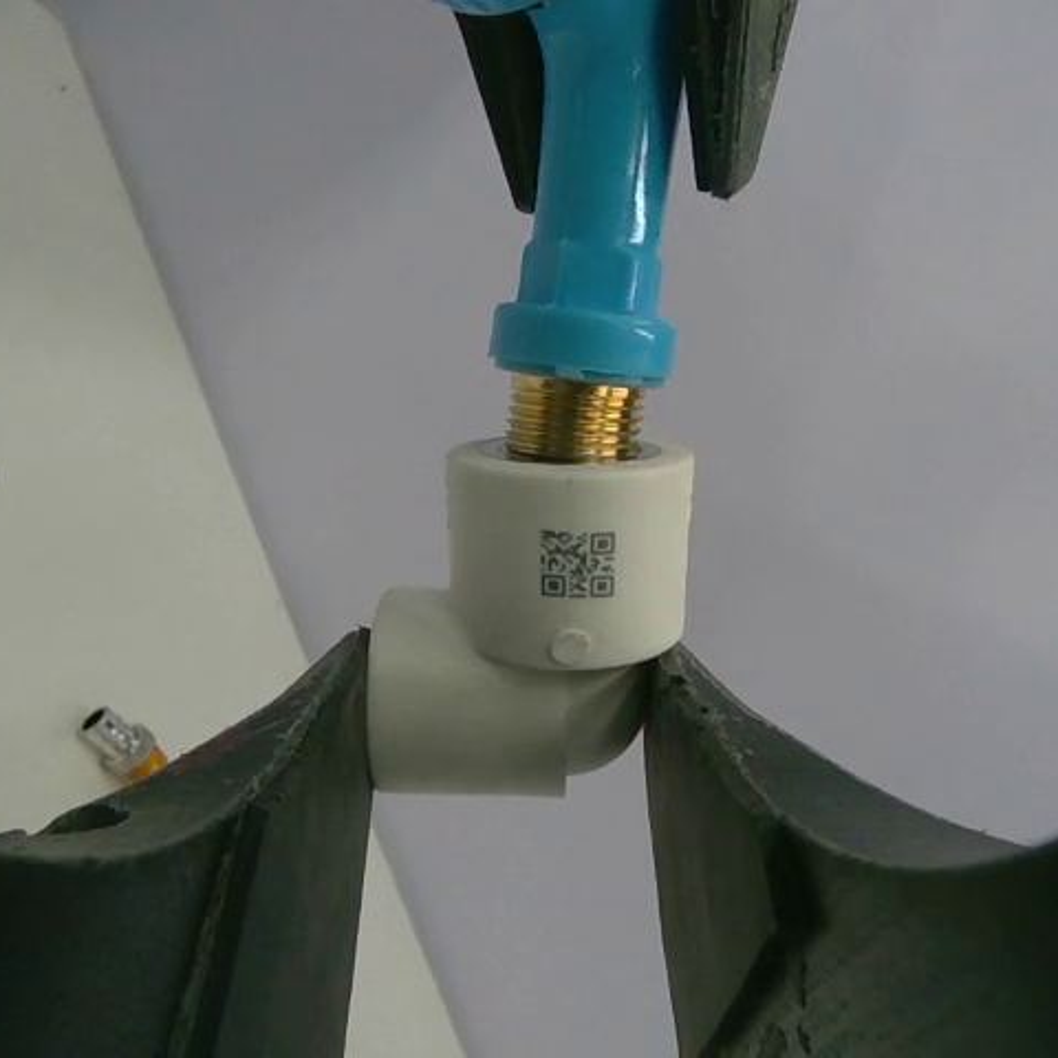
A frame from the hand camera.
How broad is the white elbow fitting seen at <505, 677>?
4.6 cm wide.
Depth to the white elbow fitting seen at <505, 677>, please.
That's 12.7 cm.
